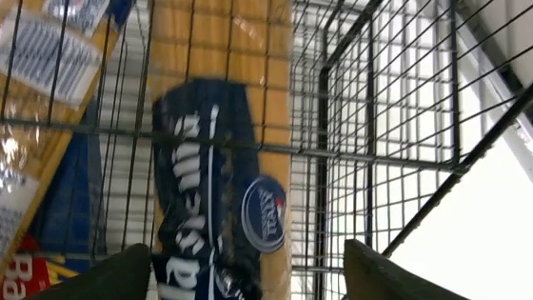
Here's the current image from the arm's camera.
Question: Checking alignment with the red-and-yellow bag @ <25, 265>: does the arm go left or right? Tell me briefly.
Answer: Aligning the TCP with the red-and-yellow bag @ <25, 265> requires a shift to the left.

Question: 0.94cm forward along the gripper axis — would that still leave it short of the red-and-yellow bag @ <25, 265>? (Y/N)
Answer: Y

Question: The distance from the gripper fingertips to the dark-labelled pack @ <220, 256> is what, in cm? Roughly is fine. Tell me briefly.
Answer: Distance from the claw tips to the dark-labelled pack @ <220, 256> is estimated at 1cm.

